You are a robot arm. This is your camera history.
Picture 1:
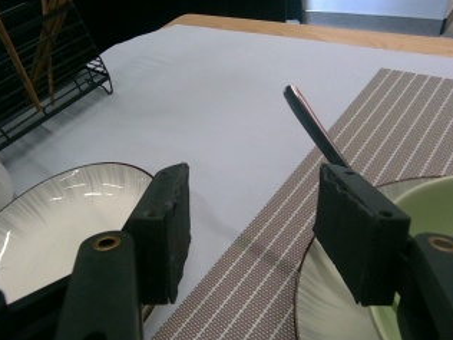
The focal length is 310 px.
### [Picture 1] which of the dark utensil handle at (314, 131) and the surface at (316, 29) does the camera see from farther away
That's the surface at (316, 29).

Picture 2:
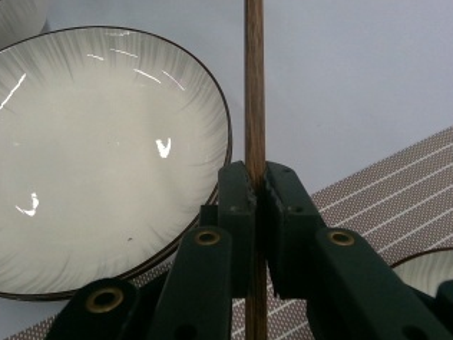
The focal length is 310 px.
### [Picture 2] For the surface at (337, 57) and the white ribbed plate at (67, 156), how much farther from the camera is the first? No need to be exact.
Something like 3 inches.

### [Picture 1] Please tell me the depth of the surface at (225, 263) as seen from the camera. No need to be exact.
Maybe 9 inches.

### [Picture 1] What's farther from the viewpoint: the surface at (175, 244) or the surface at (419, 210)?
It's the surface at (419, 210).

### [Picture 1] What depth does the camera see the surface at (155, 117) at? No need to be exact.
Maybe 15 inches.

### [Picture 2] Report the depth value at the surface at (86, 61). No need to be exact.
The surface at (86, 61) sits about 9 inches away.

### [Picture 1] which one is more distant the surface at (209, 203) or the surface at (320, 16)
The farther one is the surface at (320, 16).

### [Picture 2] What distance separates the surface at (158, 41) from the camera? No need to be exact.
About 9 inches from the camera.

